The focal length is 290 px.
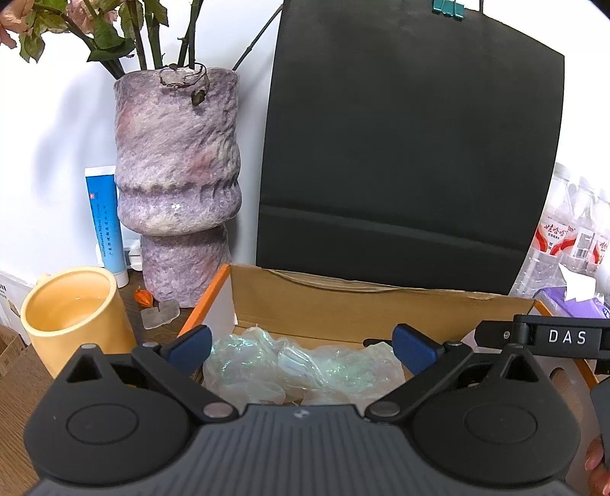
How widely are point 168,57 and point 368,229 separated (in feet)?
1.059

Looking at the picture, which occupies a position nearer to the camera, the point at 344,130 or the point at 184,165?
the point at 344,130

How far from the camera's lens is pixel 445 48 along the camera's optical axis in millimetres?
153

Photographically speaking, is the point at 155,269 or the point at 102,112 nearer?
the point at 155,269

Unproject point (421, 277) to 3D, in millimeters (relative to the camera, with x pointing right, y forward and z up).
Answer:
(105, 237, -18)

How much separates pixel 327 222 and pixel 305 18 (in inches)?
6.48

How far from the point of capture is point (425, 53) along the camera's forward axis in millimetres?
158

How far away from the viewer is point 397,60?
0.538 feet

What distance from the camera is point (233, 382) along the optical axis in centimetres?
16.7

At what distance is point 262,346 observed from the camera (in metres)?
0.189

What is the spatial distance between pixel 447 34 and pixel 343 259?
21.0 centimetres

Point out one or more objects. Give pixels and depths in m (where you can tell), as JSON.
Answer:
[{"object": "round yellow mug", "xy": [72, 316], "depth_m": 0.200}, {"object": "tall fuzzy vase", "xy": [177, 183], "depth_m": 0.217}, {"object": "small teal clip", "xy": [448, 8]}, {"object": "crinkly clear plastic wrap", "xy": [297, 366]}]

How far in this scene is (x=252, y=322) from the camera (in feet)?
0.870

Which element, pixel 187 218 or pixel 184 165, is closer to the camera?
pixel 184 165

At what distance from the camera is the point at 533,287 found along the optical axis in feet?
0.978

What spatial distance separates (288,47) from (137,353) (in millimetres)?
210

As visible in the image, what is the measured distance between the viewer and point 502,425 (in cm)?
4.3

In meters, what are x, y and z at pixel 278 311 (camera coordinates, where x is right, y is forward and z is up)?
(-0.022, 0.258, -0.049)
